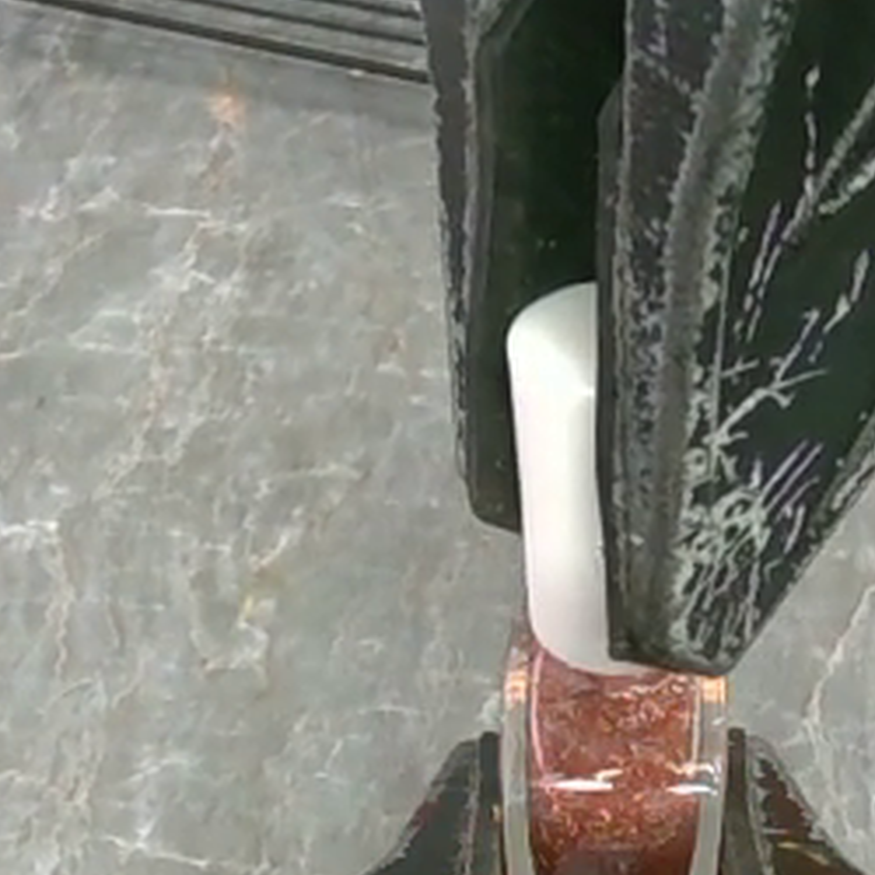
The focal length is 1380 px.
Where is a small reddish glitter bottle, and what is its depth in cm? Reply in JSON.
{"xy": [610, 757], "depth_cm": 12.1}
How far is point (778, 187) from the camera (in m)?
0.082
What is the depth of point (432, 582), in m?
0.433
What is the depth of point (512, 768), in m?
0.123
